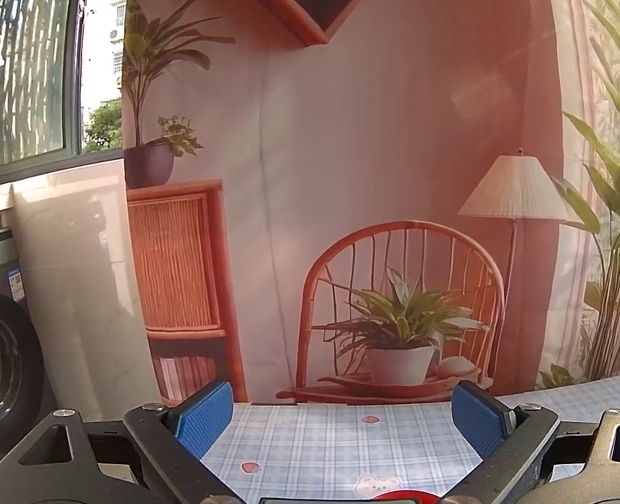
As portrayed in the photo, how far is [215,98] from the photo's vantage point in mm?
690

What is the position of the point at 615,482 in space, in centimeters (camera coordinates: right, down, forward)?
(5.5, 4.1, 4.9)

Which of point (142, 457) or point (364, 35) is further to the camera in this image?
point (364, 35)

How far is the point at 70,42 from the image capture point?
43.48 inches

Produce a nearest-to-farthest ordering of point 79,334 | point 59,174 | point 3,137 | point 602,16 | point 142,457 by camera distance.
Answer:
point 142,457
point 602,16
point 59,174
point 79,334
point 3,137

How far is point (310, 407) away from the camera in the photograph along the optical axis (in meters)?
0.700

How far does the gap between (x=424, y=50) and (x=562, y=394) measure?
2.274 ft

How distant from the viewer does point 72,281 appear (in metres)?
1.177

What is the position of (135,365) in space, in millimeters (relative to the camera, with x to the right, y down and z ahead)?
(-577, 358, 1224)

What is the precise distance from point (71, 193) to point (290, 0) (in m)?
0.892

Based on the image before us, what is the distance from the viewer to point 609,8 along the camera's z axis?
590mm

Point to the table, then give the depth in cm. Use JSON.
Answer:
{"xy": [325, 444], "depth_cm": 59.0}

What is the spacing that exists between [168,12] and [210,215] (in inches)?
16.40

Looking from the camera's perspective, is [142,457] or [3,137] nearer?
[142,457]

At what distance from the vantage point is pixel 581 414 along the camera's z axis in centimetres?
56.5

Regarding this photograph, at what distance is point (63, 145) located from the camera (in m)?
1.198

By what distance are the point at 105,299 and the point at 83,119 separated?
622 mm

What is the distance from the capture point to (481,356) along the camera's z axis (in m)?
0.781
